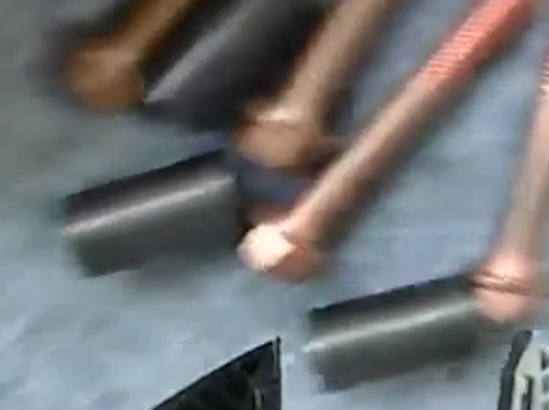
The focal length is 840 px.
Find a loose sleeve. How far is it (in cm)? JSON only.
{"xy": [381, 330], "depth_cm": 17.2}
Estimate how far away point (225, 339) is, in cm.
19.0
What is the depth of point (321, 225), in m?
0.170
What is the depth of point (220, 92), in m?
0.164
